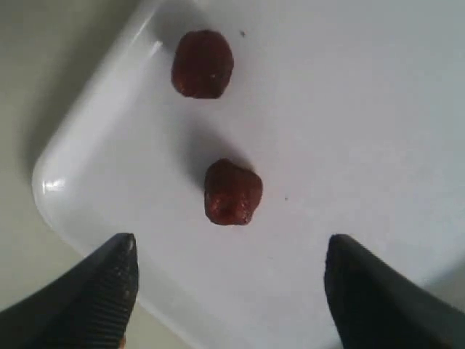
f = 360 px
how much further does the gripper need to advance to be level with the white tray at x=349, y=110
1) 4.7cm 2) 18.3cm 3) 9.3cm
1)
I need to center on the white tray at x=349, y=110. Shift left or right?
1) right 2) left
1)
